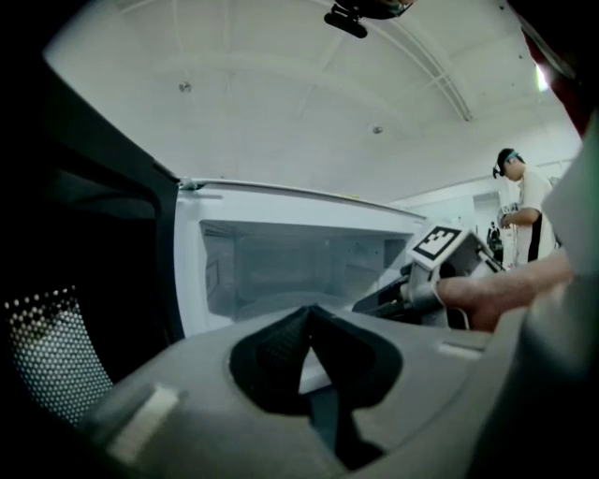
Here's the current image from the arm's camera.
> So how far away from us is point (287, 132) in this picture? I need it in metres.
2.86
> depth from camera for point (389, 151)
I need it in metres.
3.13
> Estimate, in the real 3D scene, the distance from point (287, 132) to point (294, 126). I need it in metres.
0.22
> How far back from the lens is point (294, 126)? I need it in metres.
2.71
